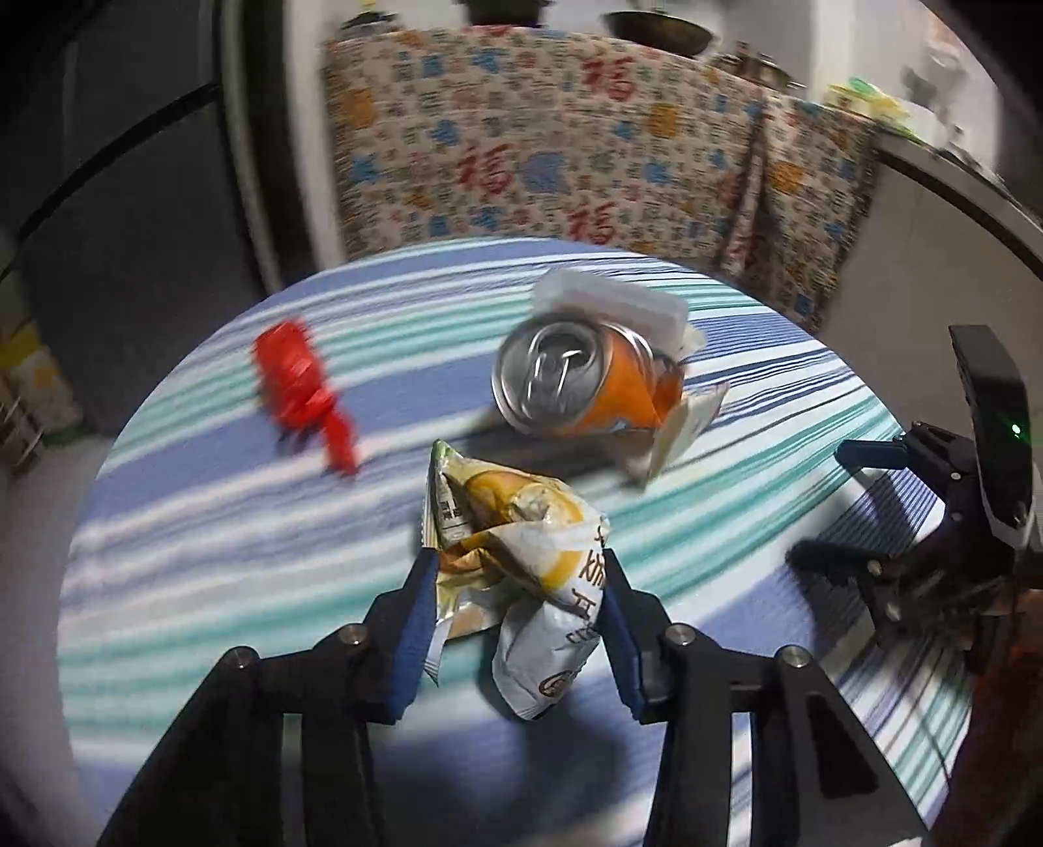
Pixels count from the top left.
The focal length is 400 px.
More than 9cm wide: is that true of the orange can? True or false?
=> False.
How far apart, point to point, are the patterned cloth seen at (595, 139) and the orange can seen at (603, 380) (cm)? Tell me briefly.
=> About 78.9cm, straight-line.
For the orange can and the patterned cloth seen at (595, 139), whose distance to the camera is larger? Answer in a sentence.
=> The patterned cloth, it's more distant.
